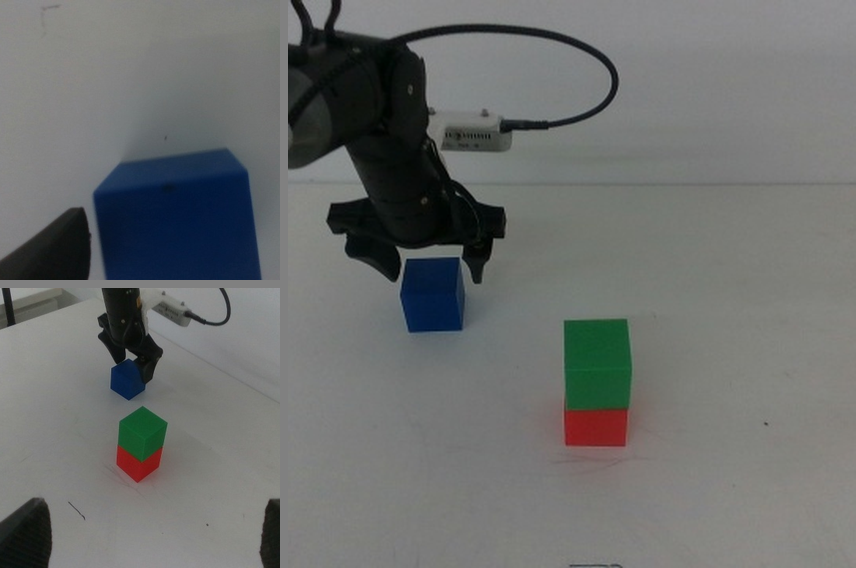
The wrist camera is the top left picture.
Q: What is the projected distance from the fingertips to the blue cube at 176,214 along the approach direction?
A: about 0.4 in
Q: Which side of the fingers is the blue cube at 176,214 on, and how far over?
A: left: 0.3 in
